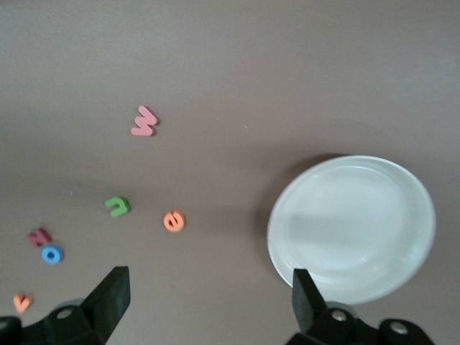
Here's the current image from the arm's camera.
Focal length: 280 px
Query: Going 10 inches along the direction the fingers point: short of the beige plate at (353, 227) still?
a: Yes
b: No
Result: b
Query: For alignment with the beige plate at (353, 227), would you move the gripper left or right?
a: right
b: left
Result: a
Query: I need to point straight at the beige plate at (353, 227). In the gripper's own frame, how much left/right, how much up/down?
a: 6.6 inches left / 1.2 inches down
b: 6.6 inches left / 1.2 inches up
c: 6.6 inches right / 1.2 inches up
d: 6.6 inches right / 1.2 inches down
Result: d
